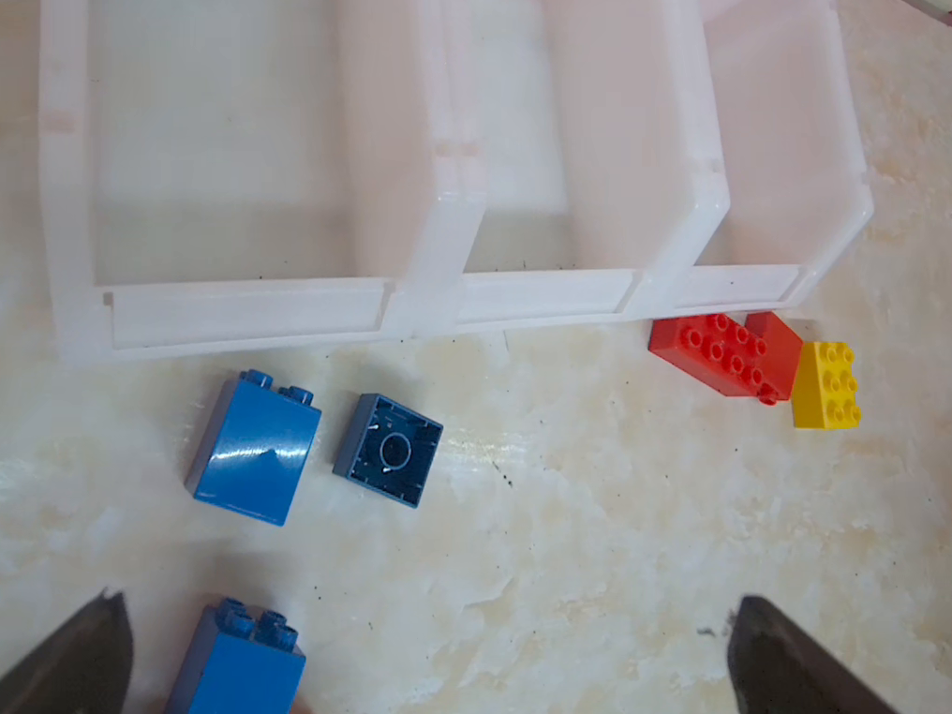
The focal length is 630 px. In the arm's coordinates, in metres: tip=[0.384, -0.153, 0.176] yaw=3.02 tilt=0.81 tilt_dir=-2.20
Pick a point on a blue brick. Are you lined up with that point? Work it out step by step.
Blue brick: at (394, 437)
Spot straight below the gripper: (253, 514)
Error right in the picture: about 0.055 m
Error up in the picture: about 0.022 m
Picture right, in the arm's axes = (cos(yaw), sin(yaw)) = (cos(3.02), sin(3.02)) = (-0.993, 0.121)
Picture up, in the arm's axes = (-sin(yaw), cos(yaw)) = (-0.121, -0.993)
Move = error right * picture right + error up * picture up = 0.055 * (-0.993, 0.121) + 0.022 * (-0.121, -0.993) = (-0.057, -0.015) m
Target = tip + move = (0.384, -0.153) + (-0.057, -0.015) = (0.327, -0.168) m
Length of the move = sqrt((-0.057)^2 + (-0.015)^2) = 0.059 m
Lined up (within 0.02 m)? 0.059 >= 0.02, so no
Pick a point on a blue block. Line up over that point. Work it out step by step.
Blue block: at (250, 456)
Spot straight below the gripper: (253, 514)
Error right in the picture: about -0.002 m
Error up in the picture: about 0.017 m
Picture right, in the arm's axes = (cos(yaw), sin(yaw)) = (cos(3.02), sin(3.02)) = (-0.993, 0.121)
Picture up, in the arm's axes = (-sin(yaw), cos(yaw)) = (-0.121, -0.993)
Move = error right * picture right + error up * picture up = -0.002 * (-0.993, 0.121) + 0.017 * (-0.121, -0.993) = (0.000, -0.017) m
Target = tip + move = (0.384, -0.153) + (0.000, -0.017) = (0.384, -0.170) m
Length of the move = sqrt(0.000^2 + (-0.017)^2) = 0.017 m
Lined up already (within 0.02 m)? 0.017 < 0.02, so yes
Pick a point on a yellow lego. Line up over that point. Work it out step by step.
Yellow lego: at (825, 386)
Spot straight below the gripper: (253, 514)
Error right in the picture: about 0.324 m
Error up in the picture: about 0.046 m
Picture right, in the arm's axes = (cos(yaw), sin(yaw)) = (cos(3.02), sin(3.02)) = (-0.993, 0.121)
Picture up, in the arm's axes = (-sin(yaw), cos(yaw)) = (-0.121, -0.993)
Move = error right * picture right + error up * picture up = 0.324 * (-0.993, 0.121) + 0.046 * (-0.121, -0.993) = (-0.327, -0.006) m
Target = tip + move = (0.384, -0.153) + (-0.327, -0.006) = (0.057, -0.159) m
Length of the move = sqrt((-0.327)^2 + (-0.006)^2) = 0.327 m
Lined up already (within 0.02 m)? 0.327 >= 0.02, so no
